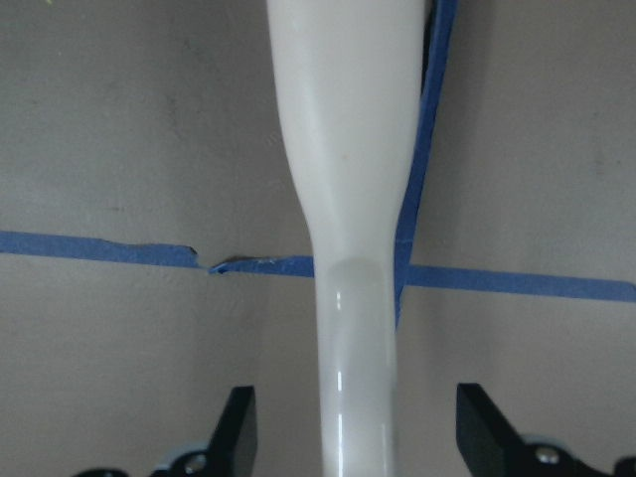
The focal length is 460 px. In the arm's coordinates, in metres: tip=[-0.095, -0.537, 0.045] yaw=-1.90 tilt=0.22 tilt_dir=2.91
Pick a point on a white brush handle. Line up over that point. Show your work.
White brush handle: pixel (348, 55)
Going straight down, the gripper lands at: (354, 406)
Gap right in the picture ≈ -0.002 m
Gap up in the picture ≈ 0.112 m
Picture right, in the arm's axes = (cos(yaw), sin(yaw)) = (cos(-1.90), sin(-1.90)) = (-0.323, -0.946)
Picture up, in the arm's axes = (-sin(yaw), cos(yaw)) = (0.946, -0.323)
Move = gap right × picture right + gap up × picture up = -0.002 × (-0.323, -0.946) + 0.112 × (0.946, -0.323) = (0.107, -0.034) m
Target = tip + move = (-0.095, -0.537) + (0.107, -0.034) = (0.012, -0.571) m
Length of the move = √(0.107² + (-0.034)²) = 0.112 m
Lined up before moving (within 0.02 m)? 0.112 ≥ 0.02, so no
